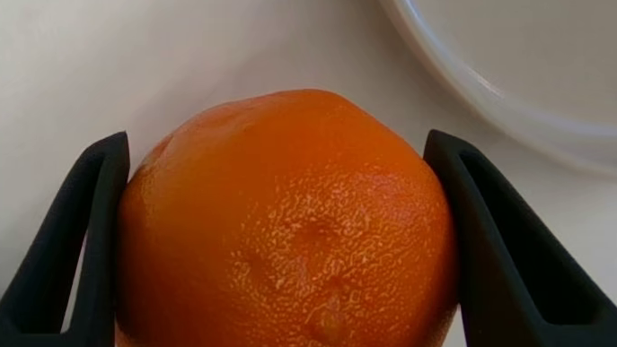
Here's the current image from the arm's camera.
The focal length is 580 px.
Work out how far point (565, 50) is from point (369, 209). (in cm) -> 11.9 centimeters.
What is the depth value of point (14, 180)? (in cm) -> 15.8 centimeters.
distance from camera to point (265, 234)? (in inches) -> 3.5 inches.
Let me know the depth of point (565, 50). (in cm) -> 18.3 centimeters.
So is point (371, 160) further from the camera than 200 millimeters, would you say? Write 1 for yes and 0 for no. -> 0
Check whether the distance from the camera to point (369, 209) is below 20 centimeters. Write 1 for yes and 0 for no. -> 1
